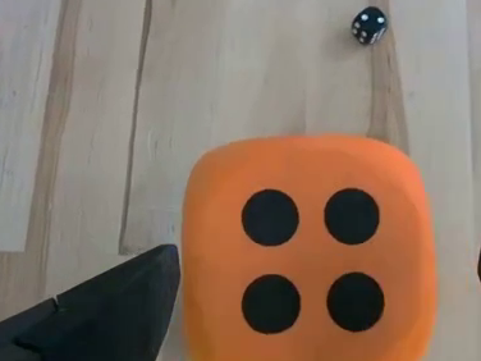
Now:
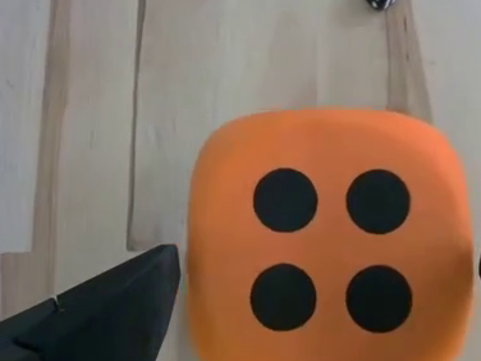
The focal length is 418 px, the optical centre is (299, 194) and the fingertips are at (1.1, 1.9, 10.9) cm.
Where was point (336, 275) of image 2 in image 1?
[317, 281]
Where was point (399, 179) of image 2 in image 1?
[370, 197]
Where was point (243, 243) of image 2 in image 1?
[233, 256]
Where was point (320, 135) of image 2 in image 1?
[304, 159]
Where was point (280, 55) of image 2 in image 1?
[272, 82]
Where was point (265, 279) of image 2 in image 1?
[254, 288]
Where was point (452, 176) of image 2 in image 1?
[418, 195]
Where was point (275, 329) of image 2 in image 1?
[264, 332]
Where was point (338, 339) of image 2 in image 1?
[320, 339]
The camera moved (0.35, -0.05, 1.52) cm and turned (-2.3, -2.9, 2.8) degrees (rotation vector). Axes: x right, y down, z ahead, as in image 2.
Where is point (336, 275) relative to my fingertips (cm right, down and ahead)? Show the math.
Match in image 1: (317, 281)
Lens distortion: small, but there's too little parallax to triangulate reliably
Estimated depth: about 10.8 cm
Right of the camera = (x - centre x) * depth / focal length = (336 - 299) * 10.8 / 418 = 1.0 cm
Down from the camera = (y - centre y) * depth / focal length = (275 - 194) * 10.8 / 418 = 2.1 cm
From the fingertips = (right, down, depth) - fingertips = (1.0, 2.1, 10.8) - (1.1, 1.9, 10.9) = (-0.1, 0.2, -0.1) cm
If I closed now, would that point be between the fingertips? yes
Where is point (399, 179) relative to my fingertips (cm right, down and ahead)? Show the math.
Match in image 1: (370, 197)
Lens distortion: small
With the camera's turn undone = (370, 197) rotated by (2.3, 2.9, -2.8) degrees = (392, 176)
Shift in x = 392 - 399 = -7 px, too small to triangulate
Estimated depth: about 11.2 cm
Right of the camera = (x - centre x) * depth / focal length = (399 - 299) * 11.2 / 418 = 2.7 cm
Down from the camera = (y - centre y) * depth / focal length = (179 - 194) * 11.2 / 418 = -0.4 cm
From the fingertips = (right, down, depth) - fingertips = (2.7, -0.4, 11.2) - (1.1, 1.9, 10.9) = (1.6, -2.3, 0.3) cm
If I closed now, would that point be between the fingertips? no
